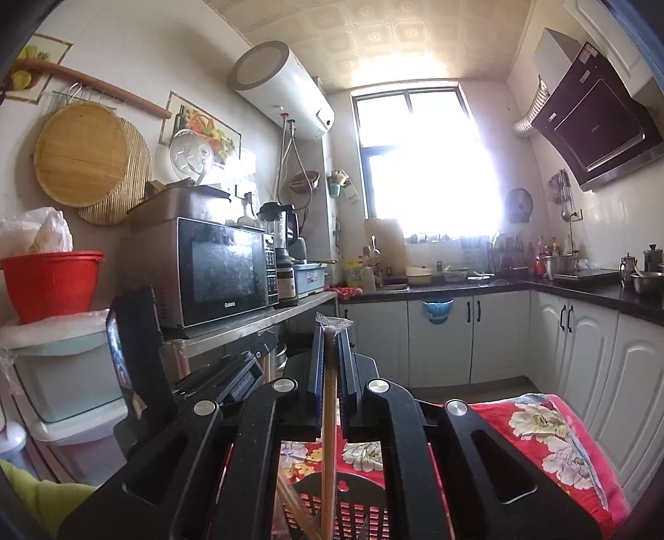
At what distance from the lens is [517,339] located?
1.239 metres

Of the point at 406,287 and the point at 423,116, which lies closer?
the point at 406,287

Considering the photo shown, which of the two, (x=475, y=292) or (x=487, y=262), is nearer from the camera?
(x=475, y=292)

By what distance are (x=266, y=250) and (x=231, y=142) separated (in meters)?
0.803

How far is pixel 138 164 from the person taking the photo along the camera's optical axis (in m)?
0.650

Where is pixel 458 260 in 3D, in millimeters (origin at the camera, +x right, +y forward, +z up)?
(1022, 1847, 99)

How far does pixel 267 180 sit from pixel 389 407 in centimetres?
170.9

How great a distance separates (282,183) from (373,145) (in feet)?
3.432

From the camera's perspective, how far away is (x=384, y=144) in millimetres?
2137

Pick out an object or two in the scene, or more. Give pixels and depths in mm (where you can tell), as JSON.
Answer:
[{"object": "water heater", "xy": [282, 91]}, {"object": "microwave", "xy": [224, 270], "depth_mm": 665}, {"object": "tiled ceiling", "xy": [373, 37]}, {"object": "metal shelf", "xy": [265, 320], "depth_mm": 786}, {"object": "range hood", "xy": [598, 124]}, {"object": "dark counter", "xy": [581, 286]}]

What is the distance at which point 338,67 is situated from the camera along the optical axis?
1733 millimetres

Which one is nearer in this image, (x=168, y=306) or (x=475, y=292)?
(x=168, y=306)

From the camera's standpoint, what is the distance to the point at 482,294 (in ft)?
4.309

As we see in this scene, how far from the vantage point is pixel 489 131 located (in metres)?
1.711

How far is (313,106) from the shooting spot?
146.1cm

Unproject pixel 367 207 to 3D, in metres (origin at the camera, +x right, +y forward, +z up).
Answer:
(0.322, 2.150, 0.569)

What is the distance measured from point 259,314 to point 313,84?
1509mm

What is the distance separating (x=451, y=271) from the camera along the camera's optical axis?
1.716 meters
